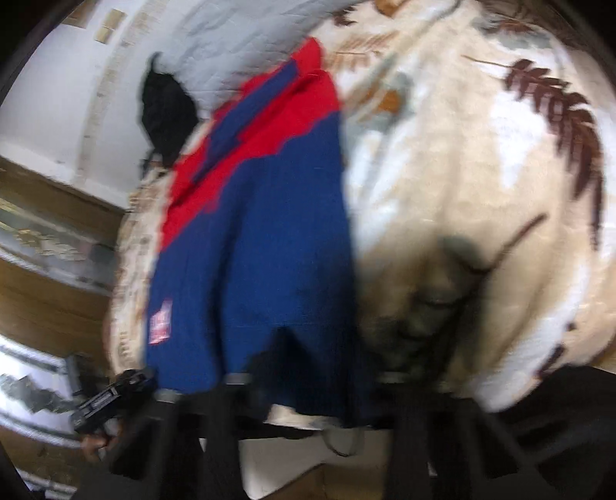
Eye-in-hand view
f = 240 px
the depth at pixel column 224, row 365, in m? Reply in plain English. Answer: 0.164 m, roughly.
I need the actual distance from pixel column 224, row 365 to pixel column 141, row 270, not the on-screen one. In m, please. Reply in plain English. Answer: 0.472 m or so.
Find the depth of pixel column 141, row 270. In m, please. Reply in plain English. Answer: Roughly 0.469 m.
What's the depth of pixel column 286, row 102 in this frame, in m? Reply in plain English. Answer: Roughly 0.238 m.
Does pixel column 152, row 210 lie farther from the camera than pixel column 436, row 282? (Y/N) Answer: Y
